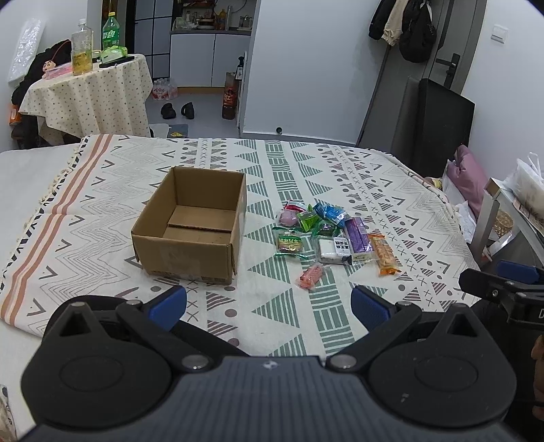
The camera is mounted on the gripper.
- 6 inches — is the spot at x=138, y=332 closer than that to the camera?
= yep
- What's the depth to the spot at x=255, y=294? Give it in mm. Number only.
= 405
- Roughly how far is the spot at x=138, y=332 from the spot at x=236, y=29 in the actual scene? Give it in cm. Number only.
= 326.4
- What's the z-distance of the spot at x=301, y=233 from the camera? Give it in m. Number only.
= 0.532
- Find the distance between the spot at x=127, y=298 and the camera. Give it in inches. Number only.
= 13.8
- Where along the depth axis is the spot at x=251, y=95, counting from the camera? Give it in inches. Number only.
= 60.9
